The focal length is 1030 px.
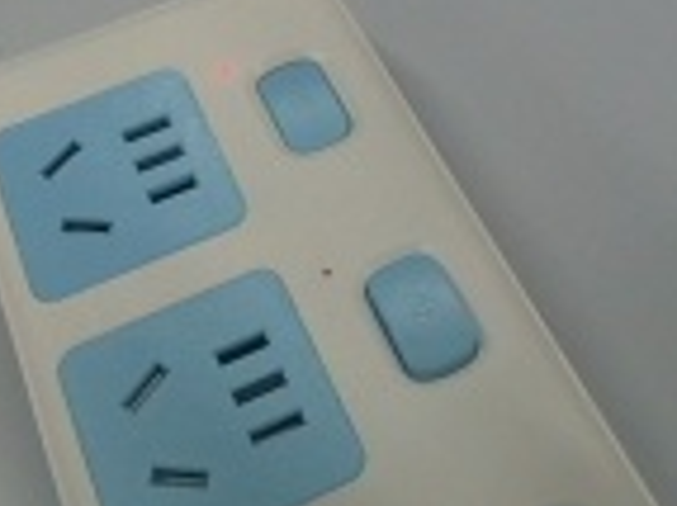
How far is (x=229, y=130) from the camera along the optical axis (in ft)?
0.541

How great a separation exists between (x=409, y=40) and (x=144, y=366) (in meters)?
0.096

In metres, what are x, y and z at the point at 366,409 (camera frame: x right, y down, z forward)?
(0.004, 0.021, 0.143)

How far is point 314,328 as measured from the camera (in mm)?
148

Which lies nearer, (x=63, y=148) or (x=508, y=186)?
(x=63, y=148)

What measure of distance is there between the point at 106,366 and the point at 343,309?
1.34 inches

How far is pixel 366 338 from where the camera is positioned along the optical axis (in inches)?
5.79

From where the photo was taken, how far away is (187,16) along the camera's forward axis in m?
0.178

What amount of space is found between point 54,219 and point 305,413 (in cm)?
5.0

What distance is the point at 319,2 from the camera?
0.177 metres

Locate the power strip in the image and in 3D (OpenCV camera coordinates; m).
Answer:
(295,352), at (-0.006, 0.014, 0.146)

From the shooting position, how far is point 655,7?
21.0cm

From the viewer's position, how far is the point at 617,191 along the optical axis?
190mm

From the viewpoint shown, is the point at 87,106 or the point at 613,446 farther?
the point at 87,106

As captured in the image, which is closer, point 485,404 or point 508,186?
point 485,404

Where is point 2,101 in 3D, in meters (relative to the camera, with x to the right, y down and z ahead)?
(-0.056, -0.025, 0.170)

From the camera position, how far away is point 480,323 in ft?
0.482
